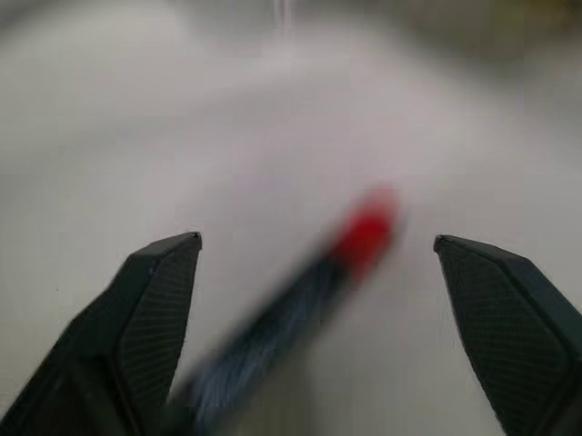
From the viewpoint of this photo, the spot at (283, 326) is 12.1cm away.
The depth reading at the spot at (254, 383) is 11.2cm.
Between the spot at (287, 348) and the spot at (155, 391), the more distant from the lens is the spot at (287, 348).
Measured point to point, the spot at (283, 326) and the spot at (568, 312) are 8.1cm apart.
